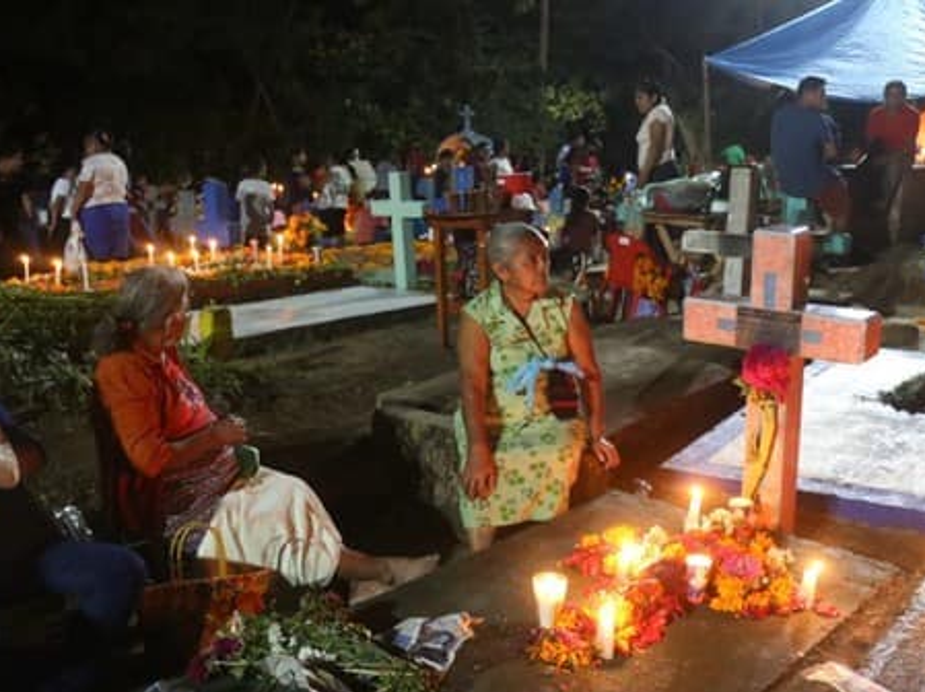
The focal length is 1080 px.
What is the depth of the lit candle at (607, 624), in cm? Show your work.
Opposite edges: (607, 596), (605, 661)
Real size ≈ 21.3 cm
Size in the image = sqrt((607 - 605)^2 + (661 - 596)^2) = 65 px
Distance = focal length * real size / size in the image = 1080 * 21.3 / 65 = 353.9 cm
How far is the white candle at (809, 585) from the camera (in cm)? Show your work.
Opposite edges: (814, 560), (804, 609)
Real size ≈ 17.8 cm
Size in the image = sqrt((814 - 804)^2 + (609 - 560)^2) = 50 px
Distance = focal length * real size / size in the image = 1080 * 17.8 / 50 = 384.5 cm
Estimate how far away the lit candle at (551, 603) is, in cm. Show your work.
Opposite edges: (549, 570), (549, 629)
Real size ≈ 20.0 cm
Size in the image = 629 - 570 = 59 px
Distance = focal length * real size / size in the image = 1080 * 20.0 / 59 = 366.1 cm
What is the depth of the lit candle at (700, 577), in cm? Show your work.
Opposite edges: (697, 552), (699, 603)
Real size ≈ 18.6 cm
Size in the image = sqrt((699 - 697)^2 + (603 - 552)^2) = 51 px
Distance = focal length * real size / size in the image = 1080 * 18.6 / 51 = 393.9 cm
